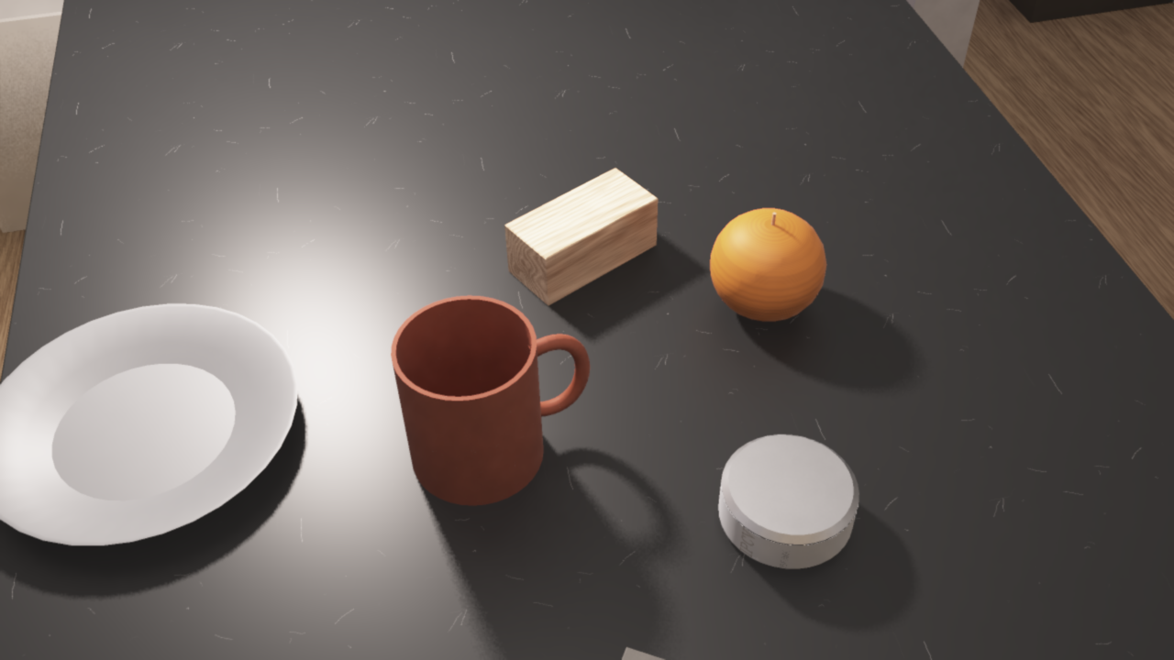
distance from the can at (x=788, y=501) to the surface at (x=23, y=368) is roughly 21 inches
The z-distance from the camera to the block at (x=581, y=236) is 34 inches.
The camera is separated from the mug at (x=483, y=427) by 28 inches.
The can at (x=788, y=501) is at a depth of 28 inches.
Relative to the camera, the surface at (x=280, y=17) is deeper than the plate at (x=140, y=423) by 15 inches.
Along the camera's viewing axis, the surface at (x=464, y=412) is 27 inches out.
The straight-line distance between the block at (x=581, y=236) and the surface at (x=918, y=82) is 16 inches.
